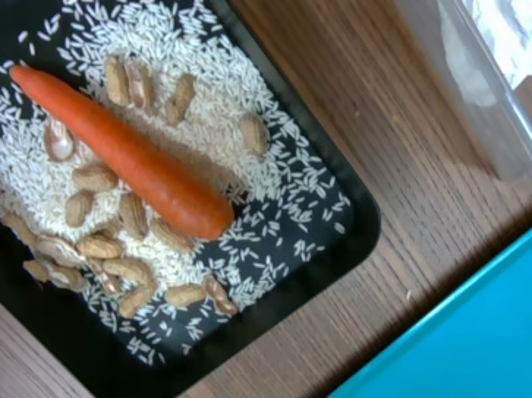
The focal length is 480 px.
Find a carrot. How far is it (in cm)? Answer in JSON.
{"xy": [192, 207], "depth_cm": 24.9}
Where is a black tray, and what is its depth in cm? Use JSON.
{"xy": [134, 387], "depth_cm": 28.4}
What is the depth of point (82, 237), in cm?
26.9
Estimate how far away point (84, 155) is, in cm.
25.8
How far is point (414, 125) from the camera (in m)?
0.27
